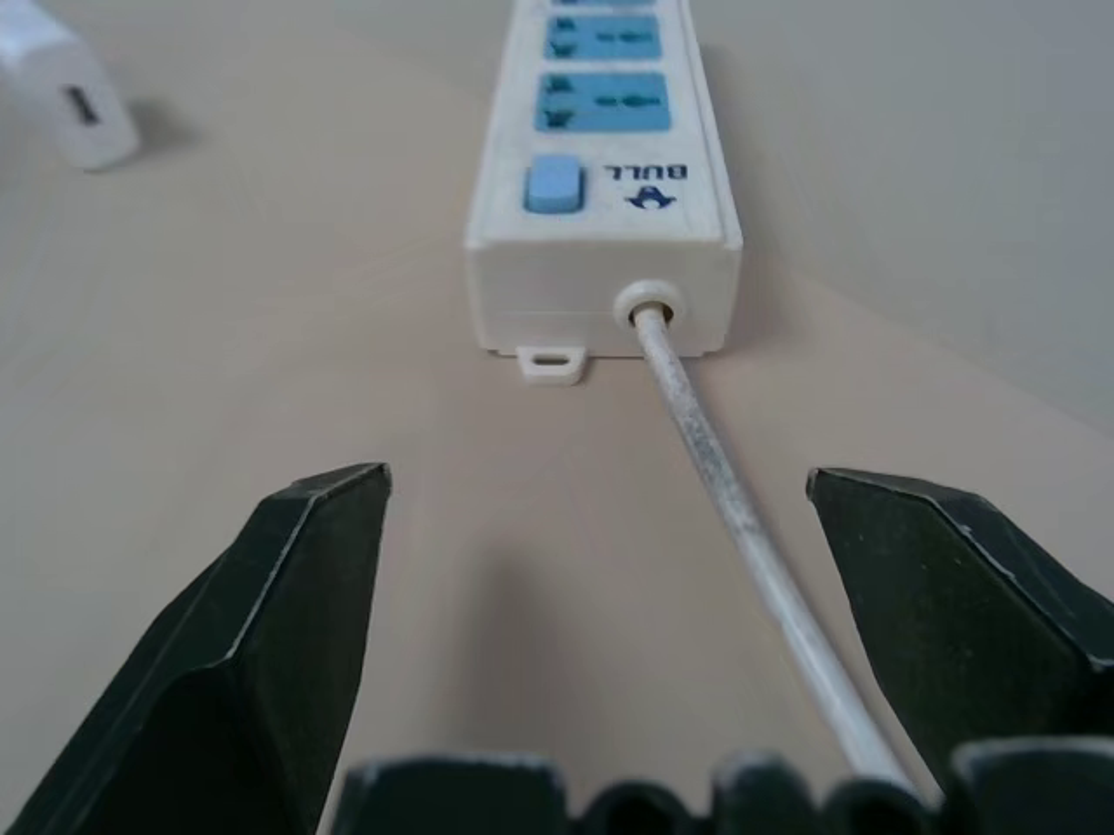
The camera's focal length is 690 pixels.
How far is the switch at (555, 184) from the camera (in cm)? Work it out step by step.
Real span ≈ 1.2 cm
Edges: (526, 184), (582, 184)
Apparent span = 582 - 526 = 56 px
Depth = focal length · real span / apparent span = 690 · 1.2 / 56 = 14.8 cm
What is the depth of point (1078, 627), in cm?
5.9
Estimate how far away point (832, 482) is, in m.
0.097
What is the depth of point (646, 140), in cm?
15.8
